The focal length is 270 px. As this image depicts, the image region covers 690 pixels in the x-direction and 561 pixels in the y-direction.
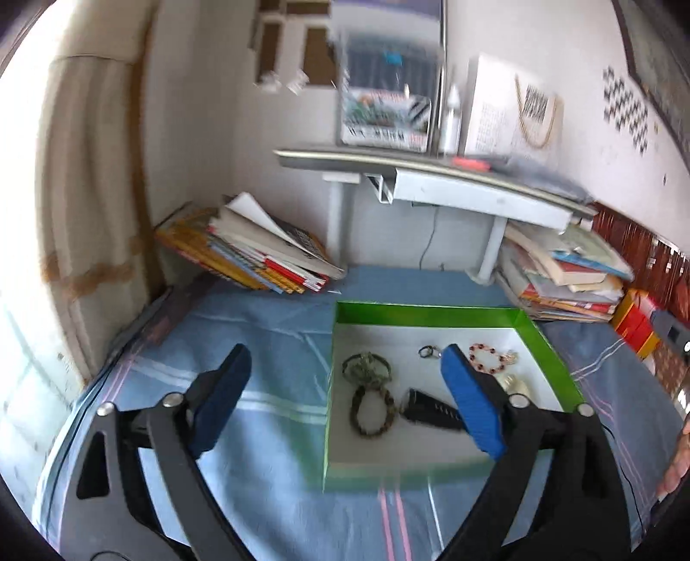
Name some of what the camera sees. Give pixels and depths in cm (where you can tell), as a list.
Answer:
- braided brown bracelet [373,412]
- red bead bracelet [487,358]
- grey shelf [431,173]: 23.5 cm
- blue cloth [280,446]: 21.3 cm
- small dark ring [428,351]
- green box [431,314]: 32.5 cm

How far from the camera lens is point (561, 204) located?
24.8cm

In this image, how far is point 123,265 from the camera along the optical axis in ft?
0.830

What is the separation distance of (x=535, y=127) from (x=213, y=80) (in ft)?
2.038

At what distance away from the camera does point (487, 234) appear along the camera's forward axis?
0.557 metres

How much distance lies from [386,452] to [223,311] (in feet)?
1.008

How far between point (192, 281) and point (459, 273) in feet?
1.861

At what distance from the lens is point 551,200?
0.246 m

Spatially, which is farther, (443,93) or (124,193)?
(443,93)

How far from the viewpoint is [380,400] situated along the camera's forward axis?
27.1 cm

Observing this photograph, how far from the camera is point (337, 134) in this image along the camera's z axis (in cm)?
33.1

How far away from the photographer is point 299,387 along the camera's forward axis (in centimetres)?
28.3

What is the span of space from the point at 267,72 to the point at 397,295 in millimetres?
504

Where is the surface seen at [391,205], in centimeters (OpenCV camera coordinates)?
(9.8, -14.2, 53.3)

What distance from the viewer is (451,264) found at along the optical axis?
1.985 feet

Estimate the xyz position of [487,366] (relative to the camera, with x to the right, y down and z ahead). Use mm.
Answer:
(200, 130, 319)

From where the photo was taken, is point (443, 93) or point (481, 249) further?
point (481, 249)

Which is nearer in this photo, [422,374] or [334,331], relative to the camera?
[334,331]
